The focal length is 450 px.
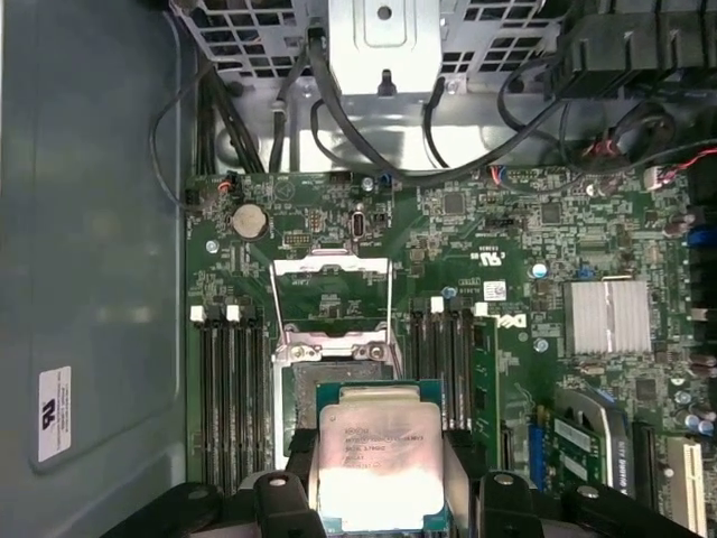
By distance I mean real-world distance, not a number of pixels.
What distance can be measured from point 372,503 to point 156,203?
0.18m

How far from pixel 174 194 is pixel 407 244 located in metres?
0.14

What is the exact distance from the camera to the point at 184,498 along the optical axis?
102 mm

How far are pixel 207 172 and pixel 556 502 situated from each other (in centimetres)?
25.7

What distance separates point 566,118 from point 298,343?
20.5 centimetres

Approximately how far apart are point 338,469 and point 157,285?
0.14 meters

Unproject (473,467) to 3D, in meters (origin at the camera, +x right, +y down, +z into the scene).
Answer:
(0.033, 0.054, 0.123)

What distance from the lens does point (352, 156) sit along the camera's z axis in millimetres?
283

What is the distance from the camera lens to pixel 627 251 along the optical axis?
0.866 ft

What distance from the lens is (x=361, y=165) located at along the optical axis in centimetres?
28.0

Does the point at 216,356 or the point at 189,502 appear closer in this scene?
the point at 189,502

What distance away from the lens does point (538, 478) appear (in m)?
0.25

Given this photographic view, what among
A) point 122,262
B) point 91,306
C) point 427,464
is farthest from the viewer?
point 122,262

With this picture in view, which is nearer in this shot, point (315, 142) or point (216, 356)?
point (216, 356)

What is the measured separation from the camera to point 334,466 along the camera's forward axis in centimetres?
15.2

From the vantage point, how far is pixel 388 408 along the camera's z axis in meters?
0.16

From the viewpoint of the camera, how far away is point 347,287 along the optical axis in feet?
0.87

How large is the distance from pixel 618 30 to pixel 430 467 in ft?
0.66

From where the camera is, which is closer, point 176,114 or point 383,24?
point 383,24

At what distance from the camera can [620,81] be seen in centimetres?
20.5

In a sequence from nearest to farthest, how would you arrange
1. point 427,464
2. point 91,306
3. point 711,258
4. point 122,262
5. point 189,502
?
point 189,502 < point 427,464 < point 91,306 < point 122,262 < point 711,258

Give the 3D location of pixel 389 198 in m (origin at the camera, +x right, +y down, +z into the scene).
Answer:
(0.020, -0.045, 0.268)

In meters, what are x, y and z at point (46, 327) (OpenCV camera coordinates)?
(-0.107, 0.019, 0.152)
